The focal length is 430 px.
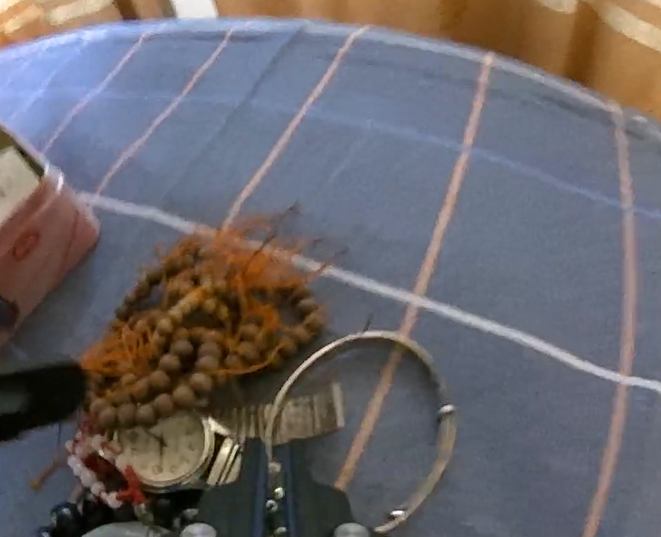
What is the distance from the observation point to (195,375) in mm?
128

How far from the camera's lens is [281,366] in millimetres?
148

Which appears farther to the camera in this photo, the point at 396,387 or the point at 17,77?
the point at 17,77

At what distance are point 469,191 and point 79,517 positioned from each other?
0.689ft

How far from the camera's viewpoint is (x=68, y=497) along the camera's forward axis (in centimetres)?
12.5

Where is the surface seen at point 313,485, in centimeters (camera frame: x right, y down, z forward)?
(-0.3, 5.0, 9.1)

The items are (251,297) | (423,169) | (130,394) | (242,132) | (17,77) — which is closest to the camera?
(130,394)

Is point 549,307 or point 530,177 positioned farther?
point 530,177

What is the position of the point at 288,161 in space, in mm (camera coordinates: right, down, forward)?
(-20, -53, 207)

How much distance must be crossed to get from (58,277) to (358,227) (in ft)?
0.480

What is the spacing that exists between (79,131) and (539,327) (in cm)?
29.6

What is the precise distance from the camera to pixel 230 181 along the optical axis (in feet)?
0.669

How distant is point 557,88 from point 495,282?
0.162 meters

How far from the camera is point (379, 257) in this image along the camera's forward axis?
0.172 m

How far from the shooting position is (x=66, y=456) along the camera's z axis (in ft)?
0.441

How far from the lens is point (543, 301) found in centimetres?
15.5

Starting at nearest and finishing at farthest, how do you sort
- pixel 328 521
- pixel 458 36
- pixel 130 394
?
pixel 328 521
pixel 130 394
pixel 458 36

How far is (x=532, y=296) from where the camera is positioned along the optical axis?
6.18 inches

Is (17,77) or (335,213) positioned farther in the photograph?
(17,77)

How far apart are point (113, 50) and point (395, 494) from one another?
15.31 inches

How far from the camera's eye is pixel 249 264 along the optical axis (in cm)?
16.4

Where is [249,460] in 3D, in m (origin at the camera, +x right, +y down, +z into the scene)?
(-0.020, 0.048, 0.098)

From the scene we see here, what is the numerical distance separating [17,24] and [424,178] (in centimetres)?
107.3
